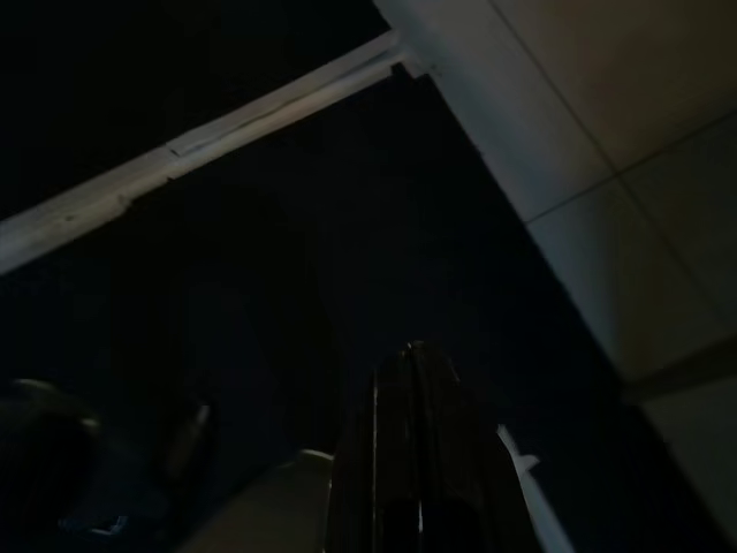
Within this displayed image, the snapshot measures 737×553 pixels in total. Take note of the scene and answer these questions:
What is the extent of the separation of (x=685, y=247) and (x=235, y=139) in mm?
515

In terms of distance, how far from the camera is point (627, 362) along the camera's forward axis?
1.526 ft

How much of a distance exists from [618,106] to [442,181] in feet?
0.733

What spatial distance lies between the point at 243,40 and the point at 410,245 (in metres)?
0.338

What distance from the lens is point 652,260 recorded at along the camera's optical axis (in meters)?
0.490

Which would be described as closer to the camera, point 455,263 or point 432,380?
point 432,380

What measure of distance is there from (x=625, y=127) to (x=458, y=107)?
190mm

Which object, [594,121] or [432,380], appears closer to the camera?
[432,380]

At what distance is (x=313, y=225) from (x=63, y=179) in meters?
0.314

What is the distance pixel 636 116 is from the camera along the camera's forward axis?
52.9cm

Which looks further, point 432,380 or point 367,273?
point 367,273

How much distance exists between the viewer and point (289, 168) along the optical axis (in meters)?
0.538

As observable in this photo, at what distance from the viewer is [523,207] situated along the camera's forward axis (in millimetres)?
511

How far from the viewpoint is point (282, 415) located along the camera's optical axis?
472mm

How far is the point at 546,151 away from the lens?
0.525 meters

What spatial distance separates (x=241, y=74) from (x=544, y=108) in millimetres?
365

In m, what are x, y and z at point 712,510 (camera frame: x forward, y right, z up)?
(0.428, 0.315, -0.221)

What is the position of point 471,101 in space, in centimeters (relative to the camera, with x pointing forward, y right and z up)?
(54.2, 11.9, 19.7)

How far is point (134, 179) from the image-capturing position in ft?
1.802

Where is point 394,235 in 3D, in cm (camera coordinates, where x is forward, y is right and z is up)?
(50.9, 2.7, 3.8)

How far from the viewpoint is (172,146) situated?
21.91 inches
